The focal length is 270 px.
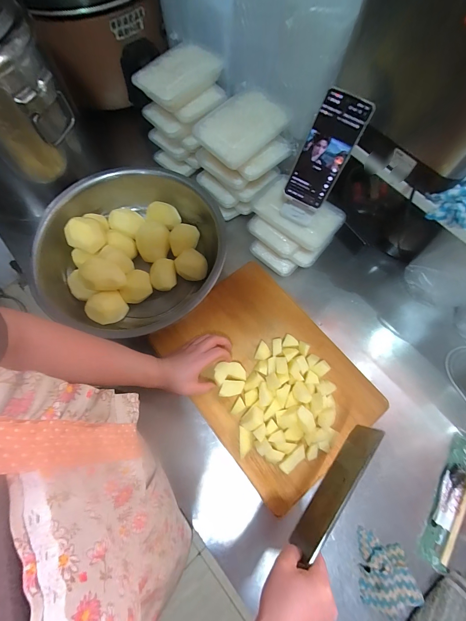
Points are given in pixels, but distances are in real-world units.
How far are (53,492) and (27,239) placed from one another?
0.710 meters

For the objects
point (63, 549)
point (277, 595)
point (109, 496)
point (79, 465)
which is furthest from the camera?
point (277, 595)

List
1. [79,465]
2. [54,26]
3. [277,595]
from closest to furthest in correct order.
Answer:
[79,465] < [277,595] < [54,26]

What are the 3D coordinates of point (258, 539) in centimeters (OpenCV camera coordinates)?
(4.3, 39.0, 46.1)

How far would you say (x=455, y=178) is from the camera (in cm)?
39.6

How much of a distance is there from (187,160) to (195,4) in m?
0.296

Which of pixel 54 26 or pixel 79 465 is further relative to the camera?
pixel 54 26

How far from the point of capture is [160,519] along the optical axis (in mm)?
332

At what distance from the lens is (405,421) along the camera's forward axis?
0.518m

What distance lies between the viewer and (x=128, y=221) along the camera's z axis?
636 millimetres

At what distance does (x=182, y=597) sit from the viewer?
1.071 m

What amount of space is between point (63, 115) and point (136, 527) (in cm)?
70.1

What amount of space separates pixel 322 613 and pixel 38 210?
84.5 centimetres

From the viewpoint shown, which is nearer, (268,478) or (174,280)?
(268,478)

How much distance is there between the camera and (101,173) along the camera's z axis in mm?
589

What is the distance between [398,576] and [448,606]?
0.072m

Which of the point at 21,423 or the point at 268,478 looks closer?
the point at 21,423

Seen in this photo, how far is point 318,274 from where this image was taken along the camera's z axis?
2.075 ft

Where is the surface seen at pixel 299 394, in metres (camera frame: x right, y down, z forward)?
(0.124, 0.157, 0.507)

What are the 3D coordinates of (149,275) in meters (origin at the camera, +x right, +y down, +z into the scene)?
(-0.184, -0.078, 0.599)

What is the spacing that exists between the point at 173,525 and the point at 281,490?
19.1cm

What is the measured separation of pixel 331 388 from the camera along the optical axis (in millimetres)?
521

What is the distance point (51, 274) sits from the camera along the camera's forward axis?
596mm
